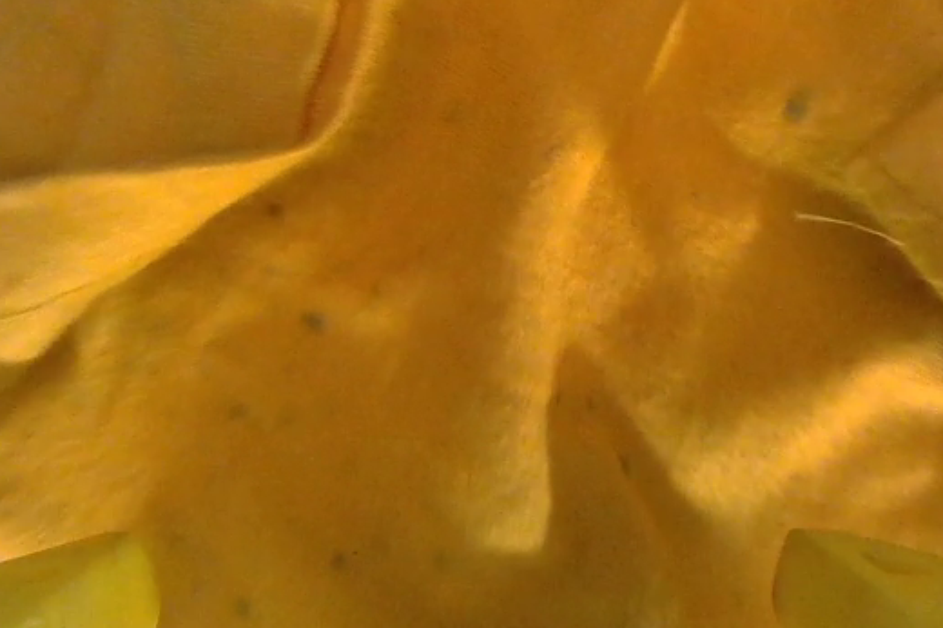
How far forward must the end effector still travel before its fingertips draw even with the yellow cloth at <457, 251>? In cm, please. 2.6 cm
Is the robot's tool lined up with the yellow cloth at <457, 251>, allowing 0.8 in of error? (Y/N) N
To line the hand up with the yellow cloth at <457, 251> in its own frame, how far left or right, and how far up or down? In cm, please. left by 0.1 cm, up by 3.4 cm
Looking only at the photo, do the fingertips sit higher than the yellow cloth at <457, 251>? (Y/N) N
